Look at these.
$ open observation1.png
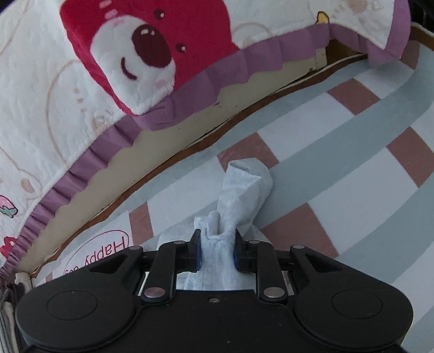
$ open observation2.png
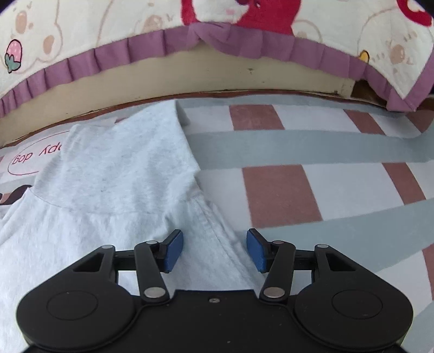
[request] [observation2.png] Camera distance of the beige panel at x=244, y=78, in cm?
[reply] 30.2 cm
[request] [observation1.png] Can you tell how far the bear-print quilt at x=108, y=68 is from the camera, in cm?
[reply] 14.9 cm
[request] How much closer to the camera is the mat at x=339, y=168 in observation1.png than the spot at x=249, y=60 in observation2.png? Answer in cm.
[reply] 6.7 cm
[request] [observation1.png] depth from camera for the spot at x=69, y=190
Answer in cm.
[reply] 29.6 cm
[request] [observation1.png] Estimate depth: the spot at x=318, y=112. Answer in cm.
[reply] 25.1 cm
